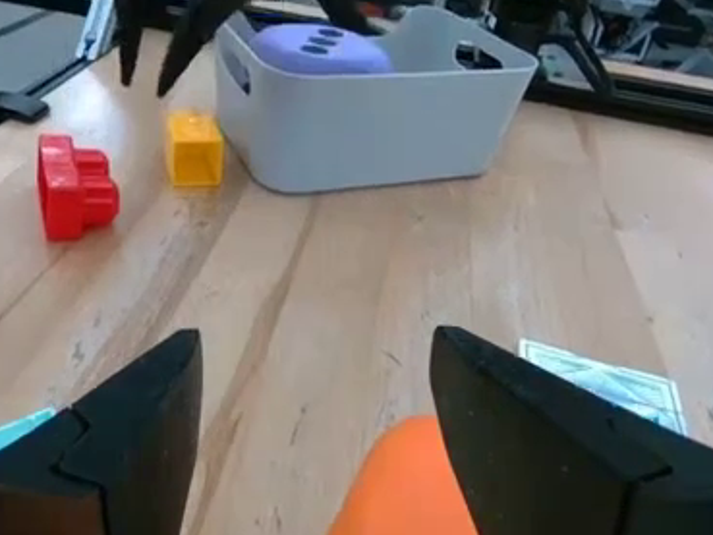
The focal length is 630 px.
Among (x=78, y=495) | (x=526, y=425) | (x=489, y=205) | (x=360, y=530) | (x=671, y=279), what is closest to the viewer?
(x=78, y=495)

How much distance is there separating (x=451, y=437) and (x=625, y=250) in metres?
0.351

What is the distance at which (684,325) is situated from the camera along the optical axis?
0.364 m

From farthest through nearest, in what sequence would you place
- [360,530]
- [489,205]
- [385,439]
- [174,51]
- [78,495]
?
[489,205], [174,51], [385,439], [360,530], [78,495]

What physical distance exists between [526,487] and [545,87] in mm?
580

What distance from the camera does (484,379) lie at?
89 mm

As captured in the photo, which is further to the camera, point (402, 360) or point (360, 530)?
point (402, 360)

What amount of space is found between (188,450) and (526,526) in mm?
46

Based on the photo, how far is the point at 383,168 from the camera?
1.338ft

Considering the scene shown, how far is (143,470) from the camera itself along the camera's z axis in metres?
0.068

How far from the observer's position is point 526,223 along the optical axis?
0.423 metres

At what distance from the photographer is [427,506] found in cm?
14.6

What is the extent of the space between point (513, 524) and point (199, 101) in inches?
17.99

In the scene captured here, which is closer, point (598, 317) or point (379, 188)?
point (598, 317)

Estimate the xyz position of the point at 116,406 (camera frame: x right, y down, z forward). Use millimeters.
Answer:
(-28, 17, 71)

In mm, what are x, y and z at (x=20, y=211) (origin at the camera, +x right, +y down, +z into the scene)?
(-189, -31, 327)

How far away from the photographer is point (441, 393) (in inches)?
4.11

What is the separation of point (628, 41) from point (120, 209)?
2.062m

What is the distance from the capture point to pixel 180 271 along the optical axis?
0.315 m

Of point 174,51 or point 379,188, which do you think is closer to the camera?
point 174,51

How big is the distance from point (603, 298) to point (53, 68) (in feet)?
1.456

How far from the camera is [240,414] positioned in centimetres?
25.2

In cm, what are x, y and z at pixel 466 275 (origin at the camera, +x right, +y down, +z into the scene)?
(5.9, 0.4, 36.2)
